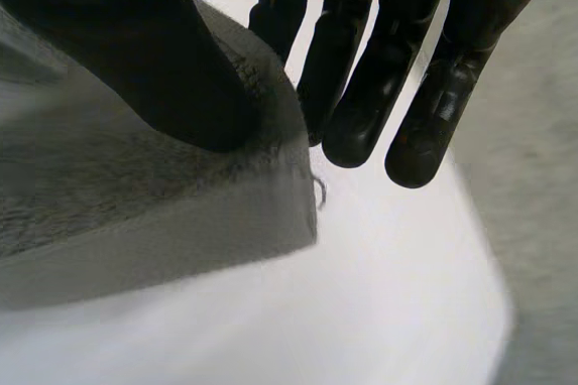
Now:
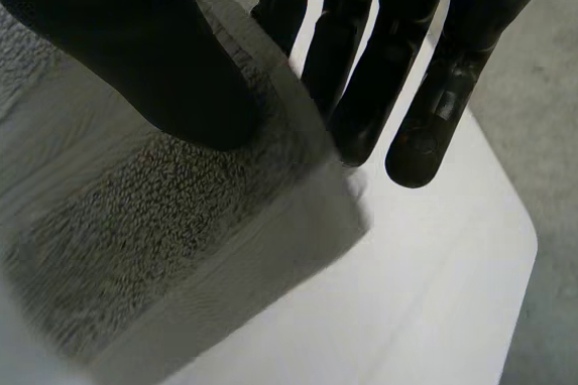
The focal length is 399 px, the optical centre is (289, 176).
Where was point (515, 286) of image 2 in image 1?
[484, 375]
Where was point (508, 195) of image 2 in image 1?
[489, 273]
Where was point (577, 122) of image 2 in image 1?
[564, 212]
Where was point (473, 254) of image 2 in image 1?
[444, 345]
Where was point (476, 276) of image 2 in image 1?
[444, 369]
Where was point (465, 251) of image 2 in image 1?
[436, 342]
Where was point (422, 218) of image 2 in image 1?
[396, 310]
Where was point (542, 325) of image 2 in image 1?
out of view
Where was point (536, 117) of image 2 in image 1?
[525, 200]
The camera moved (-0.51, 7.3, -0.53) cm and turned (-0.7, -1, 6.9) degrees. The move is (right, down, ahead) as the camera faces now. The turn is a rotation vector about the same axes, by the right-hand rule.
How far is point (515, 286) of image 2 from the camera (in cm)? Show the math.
In image 1: (484, 375)
Lens distortion: small
Corrected for the turn = (484, 375) rotated by (0.7, 1, -6.9) degrees = (514, 345)
Disparity in y = 345 - 286 = 59 px
Pixels from centre = 345 - 176 = 169 px
Depth = (focal length * move down - pixels from centre * move ahead) / disparity = (399 * 7.3 - 169 * (-0.53)) / 59 = (2912.7 - (-89.57)) / 59 = 3002.27 / 59 = 50.9 cm
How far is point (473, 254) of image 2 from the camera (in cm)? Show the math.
In image 1: (444, 345)
Lens distortion: small
Corrected for the turn = (444, 345) rotated by (0.7, 1, -6.9) degrees = (470, 320)
Disparity in y = 320 - 254 = 66 px
Pixels from centre = 320 - 176 = 144 px
Depth = (focal length * move down - pixels from centre * move ahead) / disparity = (399 * 7.3 - 144 * (-0.53)) / 66 = (2912.7 - (-76.32)) / 66 = 2989.02 / 66 = 45.3 cm
